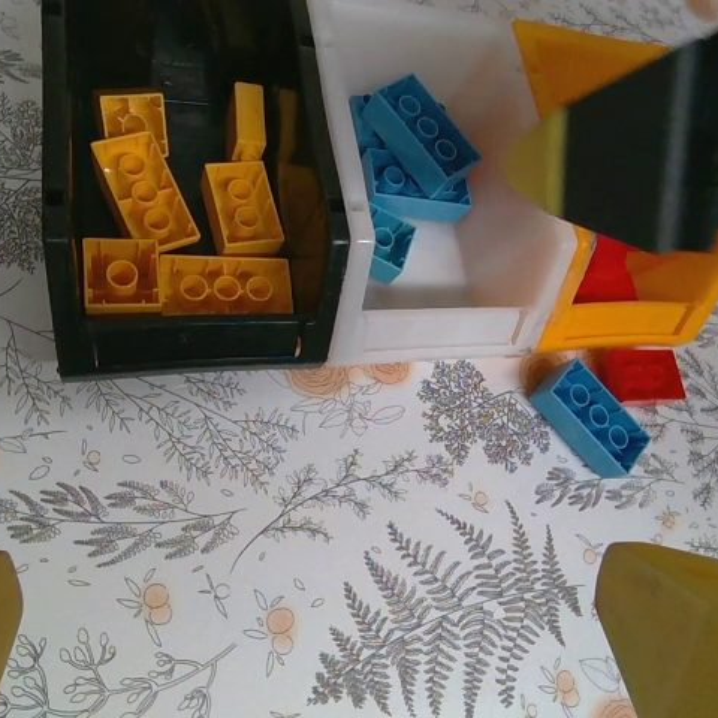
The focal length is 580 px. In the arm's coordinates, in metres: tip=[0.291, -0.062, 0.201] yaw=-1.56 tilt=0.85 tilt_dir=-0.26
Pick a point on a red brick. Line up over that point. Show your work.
Red brick: pixel (639, 376)
Spot straight below the gripper: (184, 578)
Gap right in the picture ≈ 0.260 m
Gap up in the picture ≈ 0.110 m
Picture right, in the arm's axes = (cos(yaw), sin(yaw)) = (cos(-1.56), sin(-1.56)) = (0.011, -1.000)
Picture up, in the arm's axes = (-sin(yaw), cos(yaw)) = (1.000, 0.011)
Move = gap right × picture right + gap up × picture up = 0.260 × (0.011, -1.000) + 0.110 × (1.000, 0.011) = (0.113, -0.259) m
New position = tip + move = (0.291, -0.062) + (0.113, -0.259) = (0.404, -0.321) m
Length of the move = √(0.113² + (-0.259)²) = 0.283 m
Lined up already (within 0.02 m)? 0.283 ≥ 0.02, so no
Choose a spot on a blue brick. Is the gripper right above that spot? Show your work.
Blue brick: pixel (590, 418)
Spot straight below the gripper: (184, 578)
Gap right in the picture ≈ 0.217 m
Gap up in the picture ≈ 0.082 m
Picture right, in the arm's axes = (cos(yaw), sin(yaw)) = (cos(-1.56), sin(-1.56)) = (0.011, -1.000)
Picture up, in the arm's axes = (-sin(yaw), cos(yaw)) = (1.000, 0.011)
Move = gap right × picture right + gap up × picture up = 0.217 × (0.011, -1.000) + 0.082 × (1.000, 0.011) = (0.084, -0.216) m
New position = tip + move = (0.291, -0.062) + (0.084, -0.216) = (0.375, -0.278) m
Length of the move = √(0.084² + (-0.216)²) = 0.232 m
Lined up (within 0.02 m)? 0.232 ≥ 0.02, so no
